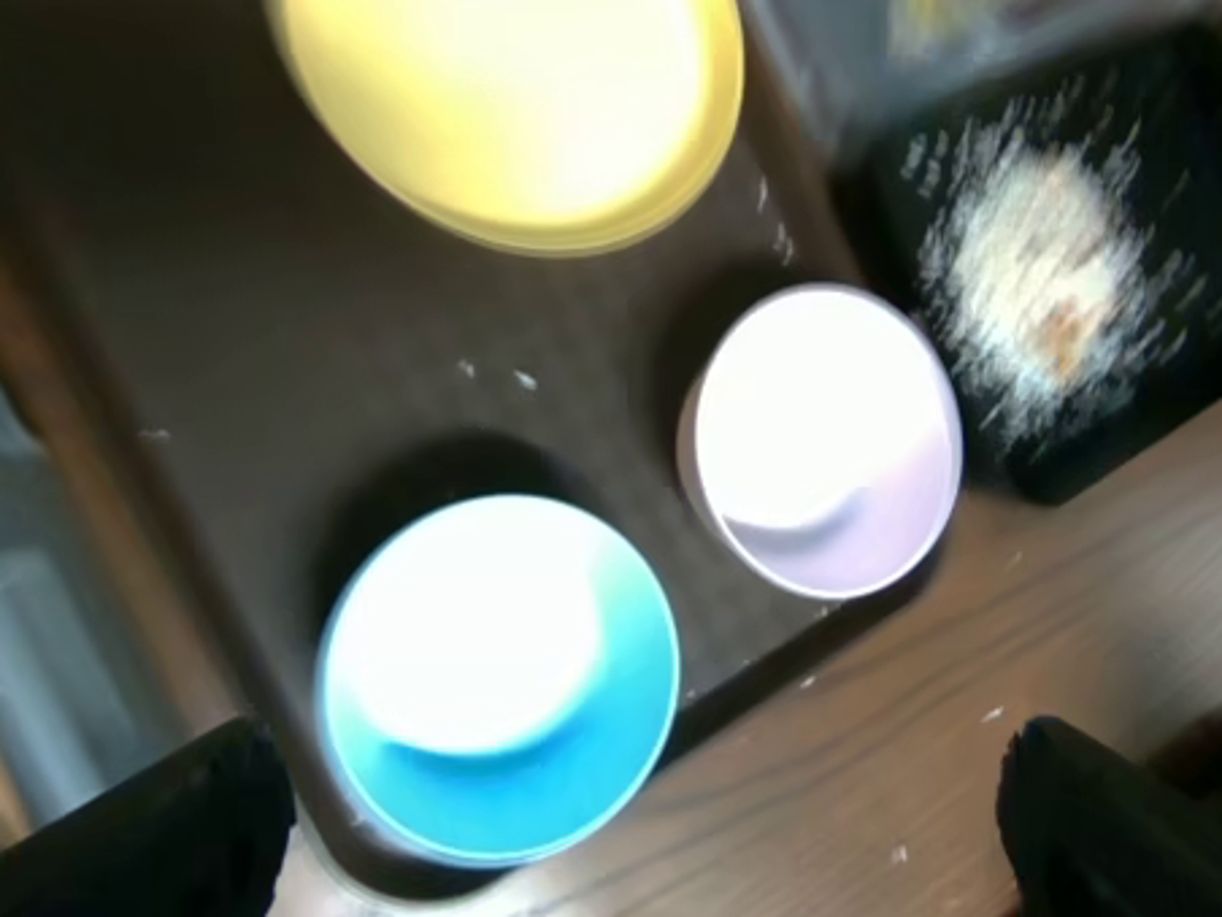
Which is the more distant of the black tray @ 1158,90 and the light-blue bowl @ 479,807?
the black tray
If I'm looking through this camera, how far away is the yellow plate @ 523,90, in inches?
14.0 in
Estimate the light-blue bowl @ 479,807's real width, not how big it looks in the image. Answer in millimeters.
120 mm
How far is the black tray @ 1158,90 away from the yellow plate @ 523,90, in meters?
0.366 m
